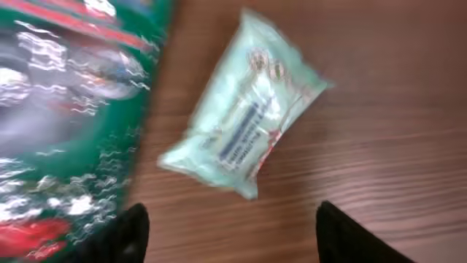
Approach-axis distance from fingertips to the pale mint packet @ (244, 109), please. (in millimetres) 89 millimetres
